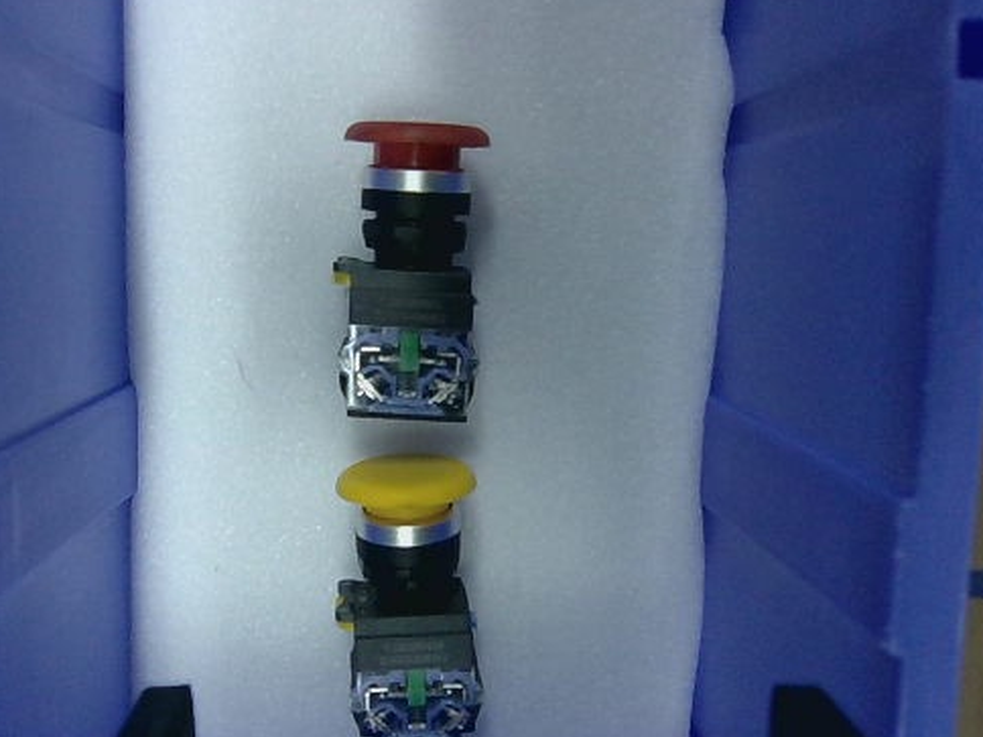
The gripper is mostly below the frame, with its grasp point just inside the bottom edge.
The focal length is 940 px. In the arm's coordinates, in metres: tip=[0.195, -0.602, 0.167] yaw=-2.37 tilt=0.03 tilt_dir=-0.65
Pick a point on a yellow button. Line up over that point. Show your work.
Yellow button: at (409, 490)
Spot straight below the gripper: (467, 545)
Error right in the picture ~ -0.016 m
Error up in the picture ~ 0.017 m
Picture right, in the arm's axes = (cos(yaw), sin(yaw)) = (cos(-2.37), sin(-2.37)) = (-0.717, -0.697)
Picture up, in the arm's axes = (-sin(yaw), cos(yaw)) = (0.697, -0.717)
Move = error right * picture right + error up * picture up = -0.016 * (-0.717, -0.697) + 0.017 * (0.697, -0.717) = (0.023, -0.001) m
Goal = tip + move = (0.195, -0.602) + (0.023, -0.001) = (0.218, -0.603) m
Length of the move = sqrt(0.023**2 + (-0.001)**2) = 0.023 m
Already lined up (within 0.02 m)? 0.023 >= 0.02, so no
